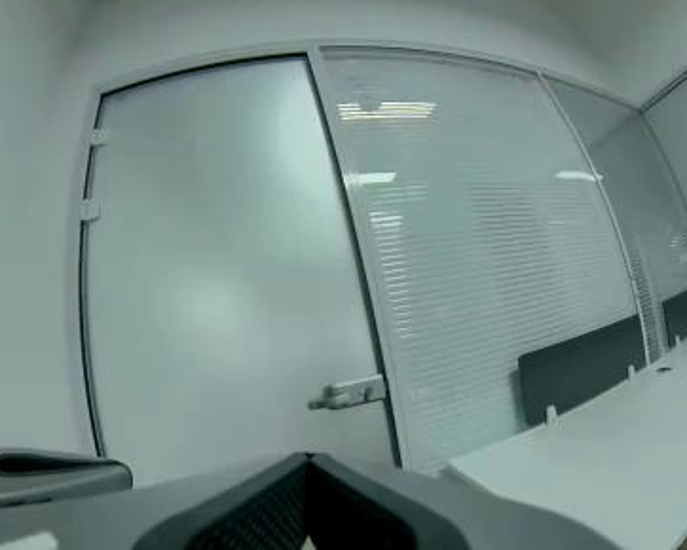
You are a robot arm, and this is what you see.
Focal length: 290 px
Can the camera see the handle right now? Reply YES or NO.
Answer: YES.
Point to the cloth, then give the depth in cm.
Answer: No cloth in this image.
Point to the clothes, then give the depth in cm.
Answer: Clothes not visible.
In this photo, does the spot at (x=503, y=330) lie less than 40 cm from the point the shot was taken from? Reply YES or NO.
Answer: NO.
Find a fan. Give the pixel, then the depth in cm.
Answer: Not in frame.
